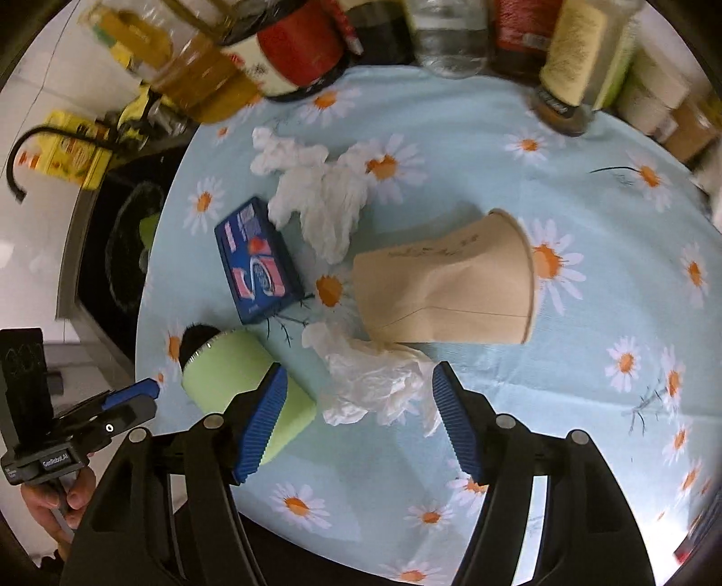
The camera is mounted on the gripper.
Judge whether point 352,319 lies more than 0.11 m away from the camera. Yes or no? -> Yes
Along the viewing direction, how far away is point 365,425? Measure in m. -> 0.180 m
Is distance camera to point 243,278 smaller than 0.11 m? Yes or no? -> No
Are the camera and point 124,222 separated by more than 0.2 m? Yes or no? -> Yes
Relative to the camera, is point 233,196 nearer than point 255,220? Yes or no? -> No
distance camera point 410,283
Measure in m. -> 0.124 m
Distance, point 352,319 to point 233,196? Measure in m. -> 0.164 m
